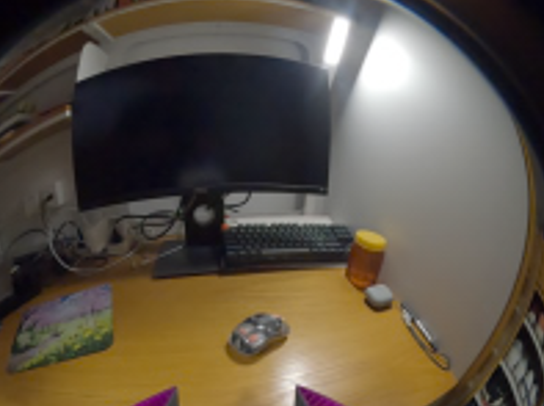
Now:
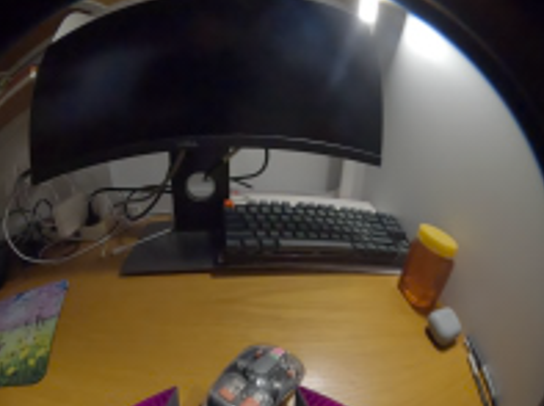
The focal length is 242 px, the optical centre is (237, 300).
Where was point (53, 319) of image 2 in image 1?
[108, 309]
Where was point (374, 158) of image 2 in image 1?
[322, 191]
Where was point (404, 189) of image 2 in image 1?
[352, 204]
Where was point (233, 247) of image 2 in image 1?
[231, 256]
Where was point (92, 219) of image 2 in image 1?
[117, 239]
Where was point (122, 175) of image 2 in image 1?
[136, 203]
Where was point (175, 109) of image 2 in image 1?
[192, 165]
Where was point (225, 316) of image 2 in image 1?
[231, 298]
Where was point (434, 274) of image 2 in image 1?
[369, 263]
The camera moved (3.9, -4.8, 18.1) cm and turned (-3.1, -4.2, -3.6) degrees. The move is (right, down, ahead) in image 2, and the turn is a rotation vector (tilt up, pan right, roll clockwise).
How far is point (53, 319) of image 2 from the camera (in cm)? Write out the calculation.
In image 1: (108, 309)
Lens distortion: too large to triangulate
Depth ≈ 27.1 cm
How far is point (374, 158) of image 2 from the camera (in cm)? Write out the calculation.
In image 1: (322, 191)
Lens distortion: too large to triangulate
Depth ≈ 27.0 cm
